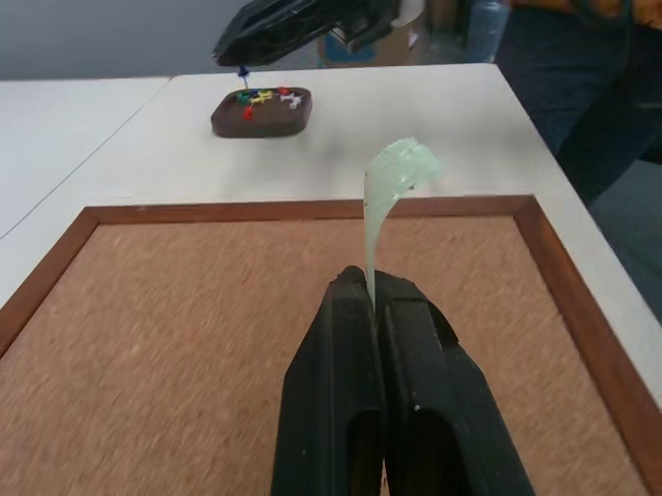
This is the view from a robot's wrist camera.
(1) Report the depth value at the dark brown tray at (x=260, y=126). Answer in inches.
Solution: 14.4 in
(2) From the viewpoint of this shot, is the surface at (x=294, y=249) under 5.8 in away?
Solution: no
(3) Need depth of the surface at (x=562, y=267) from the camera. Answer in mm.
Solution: 205 mm
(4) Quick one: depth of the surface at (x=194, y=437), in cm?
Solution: 15.2 cm
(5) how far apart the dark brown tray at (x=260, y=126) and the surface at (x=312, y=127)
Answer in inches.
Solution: 1.9 in
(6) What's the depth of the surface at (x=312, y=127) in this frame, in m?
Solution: 0.375 m
